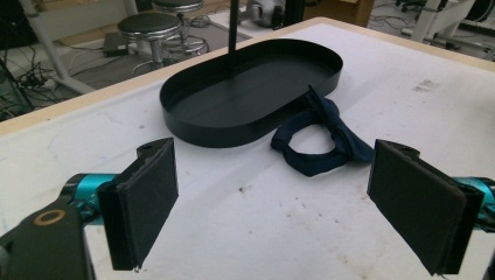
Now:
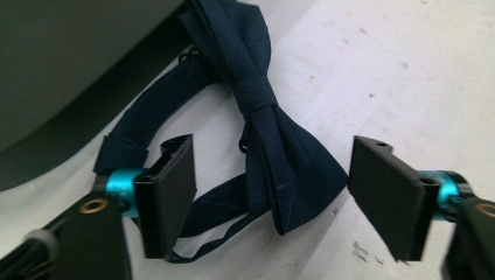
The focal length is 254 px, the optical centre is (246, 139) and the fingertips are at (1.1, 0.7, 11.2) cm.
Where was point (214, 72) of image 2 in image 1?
[317, 116]
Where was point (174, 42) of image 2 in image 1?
[299, 107]
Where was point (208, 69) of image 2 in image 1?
[314, 116]
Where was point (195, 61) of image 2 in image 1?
[310, 112]
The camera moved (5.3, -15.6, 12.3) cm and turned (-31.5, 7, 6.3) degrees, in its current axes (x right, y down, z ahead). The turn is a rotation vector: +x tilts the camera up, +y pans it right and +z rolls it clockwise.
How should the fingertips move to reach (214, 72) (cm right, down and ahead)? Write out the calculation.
In image 1: (317, 116)
Lens distortion: small
Without the rotation = (317, 116) rotated by (31.5, -7, -6.3) degrees = (284, -55)
Parallax in y = -55 - 72 = -127 px
Pixels from centre = -55 - 139 = -194 px
Depth = (focal length * move down - pixels from centre * move ahead) / parallax = (254 * (-15.6) - (-194) * 12.3) / (-127) = (-3962.4 - (-2386.2)) / (-127) = -1576.2 / (-127) = 12.4 cm
Right of the camera = (x - centre x) * depth / focal length = (214 - 246) * 12.4 / 254 = -1.6 cm
Down from the camera = (y - centre y) * depth / focal length = (72 - 139) * 12.4 / 254 = -3.3 cm
From the fingertips = (right, down, depth) - fingertips = (-1.6, -3.3, 12.4) - (1.1, 0.7, 11.2) = (-2.7, -4.0, 1.2) cm
Is that point where the fingertips would close? no
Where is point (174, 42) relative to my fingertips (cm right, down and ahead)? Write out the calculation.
In image 1: (299, 107)
Lens distortion: small
Without the rotation = (299, 107) rotated by (31.5, -7, -6.3) degrees = (263, -68)
Parallax in y = -68 - 42 = -110 px
Pixels from centre = -68 - 139 = -207 px
Depth = (focal length * move down - pixels from centre * move ahead) / parallax = (254 * (-15.6) - (-207) * 12.3) / (-110) = (-3962.4 - (-2546.1)) / (-110) = -1416.3 / (-110) = 12.9 cm
Right of the camera = (x - centre x) * depth / focal length = (174 - 246) * 12.9 / 254 = -3.7 cm
Down from the camera = (y - centre y) * depth / focal length = (42 - 139) * 12.9 / 254 = -4.9 cm
From the fingertips = (right, down, depth) - fingertips = (-3.7, -4.9, 12.9) - (1.1, 0.7, 11.2) = (-4.8, -5.6, 1.7) cm
Is that point where the fingertips would close? no
